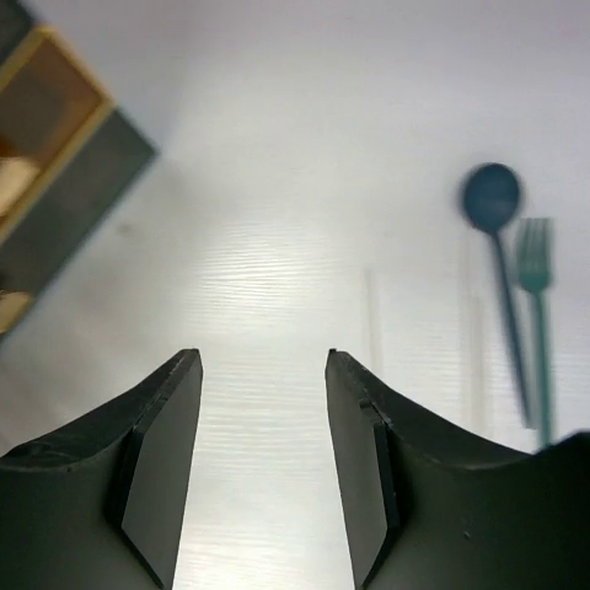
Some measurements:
Prompt: Would a small rightward step of the gripper, as seen by the wrist camera, shrink its side-to-side gap to the teal fork located at [534, 236]?
Response: Yes

Prompt: Is more or less of the teal handle located at [540, 312] found on the photo's left half than on its right half?
Response: Less

Prompt: If the gripper visits the teal fork located at [534, 236] and then comes home, is the homeward part of the trip rightward as seen from the wrist camera?
Response: No

